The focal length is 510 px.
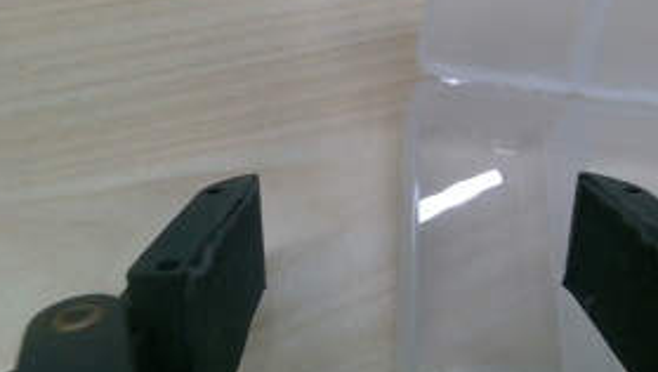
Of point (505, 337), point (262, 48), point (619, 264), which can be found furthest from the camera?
point (262, 48)

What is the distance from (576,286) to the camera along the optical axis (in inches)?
3.67

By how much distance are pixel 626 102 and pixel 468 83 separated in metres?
0.050

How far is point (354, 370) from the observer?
0.384 feet

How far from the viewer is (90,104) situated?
0.135 m

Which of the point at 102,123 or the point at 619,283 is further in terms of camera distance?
the point at 102,123

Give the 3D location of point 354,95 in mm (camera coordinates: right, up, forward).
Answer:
(7, 25, 142)

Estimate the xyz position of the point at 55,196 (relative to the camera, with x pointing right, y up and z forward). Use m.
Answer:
(-0.065, -0.002, 0.127)

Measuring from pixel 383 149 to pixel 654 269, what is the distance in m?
0.076

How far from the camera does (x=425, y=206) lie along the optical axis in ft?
0.432

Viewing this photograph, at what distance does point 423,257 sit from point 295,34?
0.073 metres

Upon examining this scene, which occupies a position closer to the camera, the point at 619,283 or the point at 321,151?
the point at 619,283

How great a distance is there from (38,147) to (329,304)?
0.265 ft

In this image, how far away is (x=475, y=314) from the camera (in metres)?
0.123

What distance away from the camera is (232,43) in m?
0.145

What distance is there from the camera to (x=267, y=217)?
0.128 metres

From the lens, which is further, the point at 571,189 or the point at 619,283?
the point at 571,189

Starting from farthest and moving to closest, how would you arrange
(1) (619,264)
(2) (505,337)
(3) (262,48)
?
1. (3) (262,48)
2. (2) (505,337)
3. (1) (619,264)

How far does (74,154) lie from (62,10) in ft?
0.144

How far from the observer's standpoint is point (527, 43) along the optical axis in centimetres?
14.7

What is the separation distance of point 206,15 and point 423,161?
0.074m

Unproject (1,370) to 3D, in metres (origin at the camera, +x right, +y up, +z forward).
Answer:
(-0.068, -0.039, 0.113)

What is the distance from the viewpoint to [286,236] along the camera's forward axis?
0.416 ft
